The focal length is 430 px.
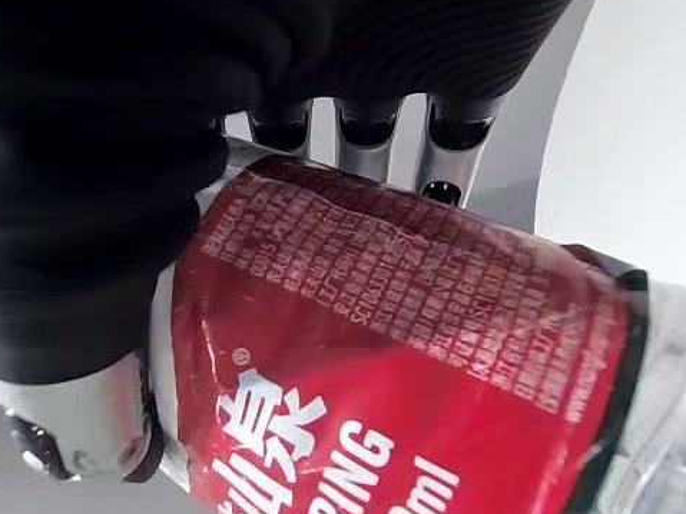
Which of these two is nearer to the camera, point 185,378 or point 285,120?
point 185,378

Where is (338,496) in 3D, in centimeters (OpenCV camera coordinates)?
(-0.1, 4.0, 6.9)

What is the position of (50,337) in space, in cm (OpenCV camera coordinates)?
(-4.1, 1.1, 5.7)

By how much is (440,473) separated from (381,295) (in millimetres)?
30

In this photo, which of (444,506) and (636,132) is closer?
(444,506)

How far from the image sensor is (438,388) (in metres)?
0.070

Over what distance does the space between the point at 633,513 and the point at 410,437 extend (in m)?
0.033

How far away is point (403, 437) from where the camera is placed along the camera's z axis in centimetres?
6.8

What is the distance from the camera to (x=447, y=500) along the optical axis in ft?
0.217

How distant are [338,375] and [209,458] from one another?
0.031 m

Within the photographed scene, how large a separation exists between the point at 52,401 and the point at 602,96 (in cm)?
47.9

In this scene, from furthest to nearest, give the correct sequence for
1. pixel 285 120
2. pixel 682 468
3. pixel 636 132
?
pixel 636 132 → pixel 285 120 → pixel 682 468

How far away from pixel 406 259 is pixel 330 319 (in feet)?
0.058

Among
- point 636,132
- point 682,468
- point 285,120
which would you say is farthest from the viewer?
point 636,132

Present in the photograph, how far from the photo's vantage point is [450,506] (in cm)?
6.6

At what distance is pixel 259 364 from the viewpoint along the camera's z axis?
2.91 inches

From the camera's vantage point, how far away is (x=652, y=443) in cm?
6.5

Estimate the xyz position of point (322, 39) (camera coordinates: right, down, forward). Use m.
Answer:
(-0.003, -0.028, 0.060)

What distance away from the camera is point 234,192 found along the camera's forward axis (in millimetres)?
86

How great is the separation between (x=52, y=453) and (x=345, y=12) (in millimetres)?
88

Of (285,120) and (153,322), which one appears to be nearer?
(153,322)

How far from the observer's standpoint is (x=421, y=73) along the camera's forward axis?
78 millimetres

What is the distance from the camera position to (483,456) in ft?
0.218
